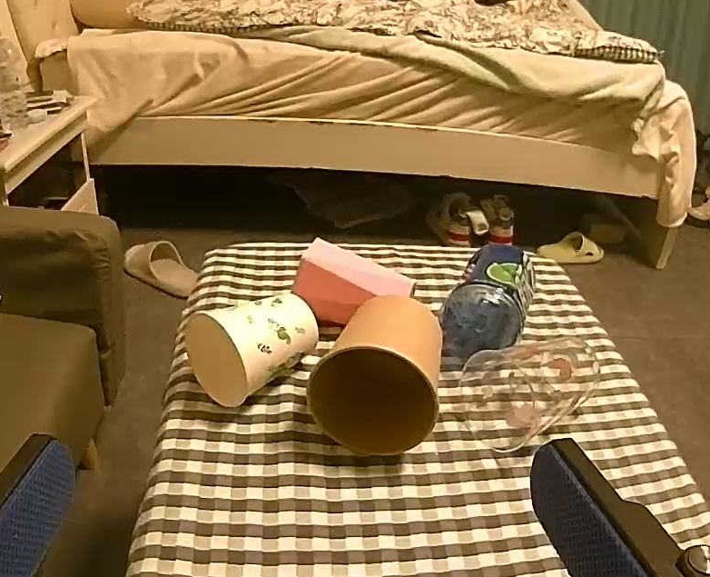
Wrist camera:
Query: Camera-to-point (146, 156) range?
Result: About 1.42 m
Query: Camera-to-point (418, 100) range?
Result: About 1.41 m
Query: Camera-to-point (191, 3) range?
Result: About 1.41 m
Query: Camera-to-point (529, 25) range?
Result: About 1.46 m
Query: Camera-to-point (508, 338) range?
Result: About 0.45 m
